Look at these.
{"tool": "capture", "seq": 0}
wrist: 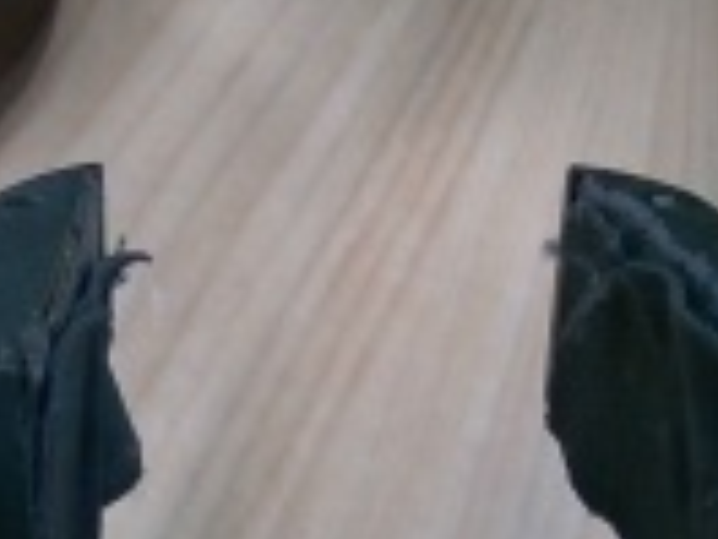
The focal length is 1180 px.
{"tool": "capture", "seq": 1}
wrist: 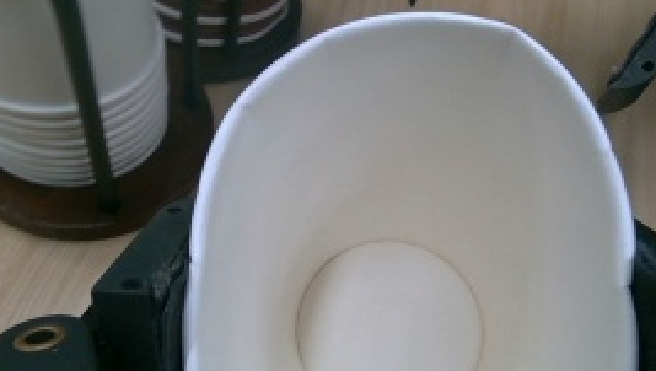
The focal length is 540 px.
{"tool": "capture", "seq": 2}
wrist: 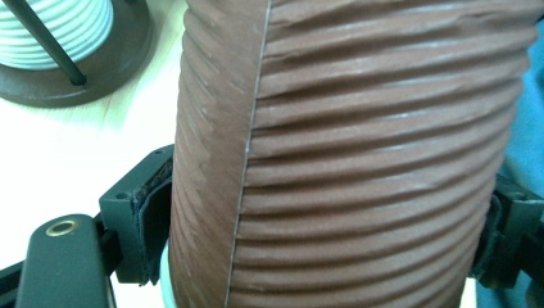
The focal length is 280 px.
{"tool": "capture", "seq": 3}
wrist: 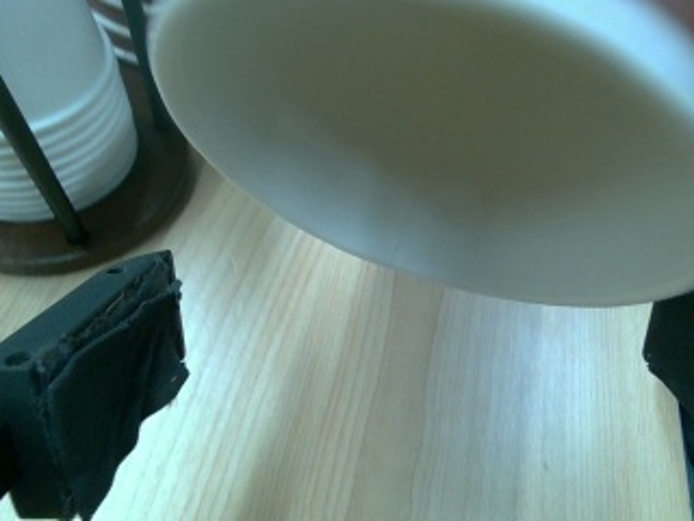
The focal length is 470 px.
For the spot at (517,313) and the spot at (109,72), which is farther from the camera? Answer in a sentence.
The spot at (517,313) is further away.
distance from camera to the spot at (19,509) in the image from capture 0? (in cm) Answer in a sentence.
The camera is 7.6cm from the spot at (19,509) in the image from capture 0.
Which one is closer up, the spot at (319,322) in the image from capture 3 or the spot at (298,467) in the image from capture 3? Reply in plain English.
Going with the spot at (298,467) in the image from capture 3.
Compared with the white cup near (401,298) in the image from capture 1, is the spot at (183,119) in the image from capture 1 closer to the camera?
no
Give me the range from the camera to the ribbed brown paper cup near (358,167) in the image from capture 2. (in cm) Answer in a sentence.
The ribbed brown paper cup near (358,167) in the image from capture 2 sits about 4.7cm away.
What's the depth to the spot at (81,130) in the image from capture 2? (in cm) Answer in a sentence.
I'd say 15.9cm.
